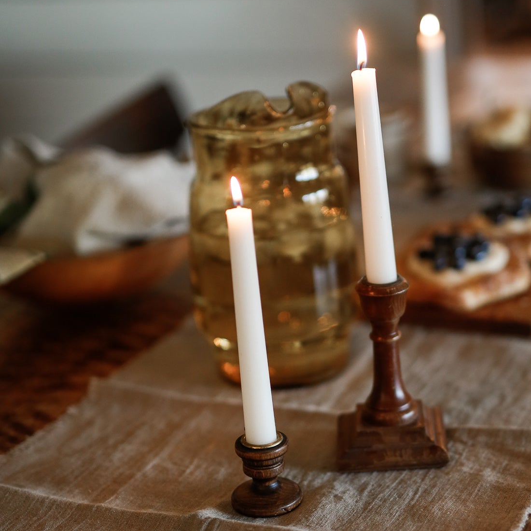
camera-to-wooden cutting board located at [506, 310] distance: 116.9 cm
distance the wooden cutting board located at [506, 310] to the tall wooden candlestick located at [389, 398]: 22.2 cm
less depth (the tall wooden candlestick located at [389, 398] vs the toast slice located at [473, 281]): The tall wooden candlestick
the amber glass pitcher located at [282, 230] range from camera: 106.0 cm
